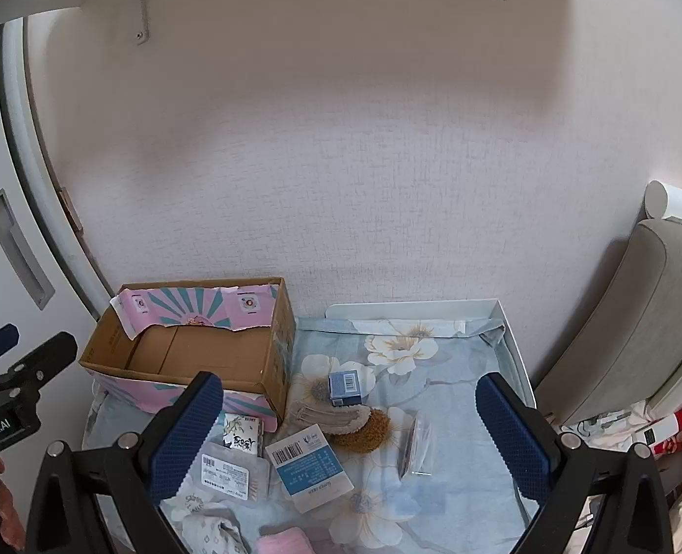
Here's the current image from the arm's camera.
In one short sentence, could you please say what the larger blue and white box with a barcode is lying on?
It is lying on the flower-patterned sheet.

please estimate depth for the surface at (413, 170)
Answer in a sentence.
In camera coordinates, the surface at (413, 170) has a depth of 11.7 in.

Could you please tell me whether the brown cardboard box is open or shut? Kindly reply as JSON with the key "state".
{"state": "open"}

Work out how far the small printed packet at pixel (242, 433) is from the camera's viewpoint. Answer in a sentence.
The distance from the camera to the small printed packet at pixel (242, 433) is 12.4 in.

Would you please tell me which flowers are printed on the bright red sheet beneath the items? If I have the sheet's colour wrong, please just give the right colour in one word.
Blue

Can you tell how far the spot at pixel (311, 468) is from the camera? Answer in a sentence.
Relative to the camera, the spot at pixel (311, 468) sits at a depth of 10.9 in.

